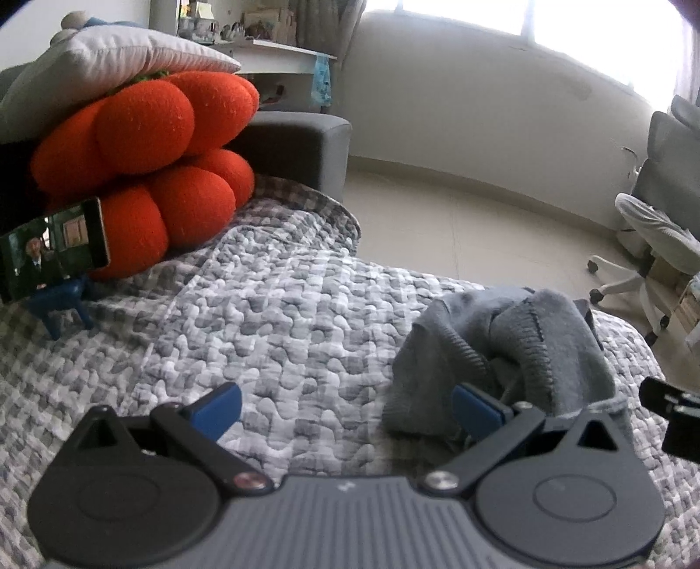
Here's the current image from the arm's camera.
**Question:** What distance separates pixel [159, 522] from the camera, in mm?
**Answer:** I'd estimate 43 millimetres.

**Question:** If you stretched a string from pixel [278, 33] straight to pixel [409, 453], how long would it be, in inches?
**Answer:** Close to 76 inches.

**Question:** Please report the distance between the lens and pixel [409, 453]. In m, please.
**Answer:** I'd say 0.21 metres.

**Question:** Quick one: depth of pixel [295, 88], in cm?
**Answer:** Somewhere near 147 centimetres.

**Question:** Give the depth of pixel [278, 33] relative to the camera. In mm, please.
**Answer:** The camera is 1260 millimetres from pixel [278, 33].

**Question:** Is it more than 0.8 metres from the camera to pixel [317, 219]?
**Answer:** no

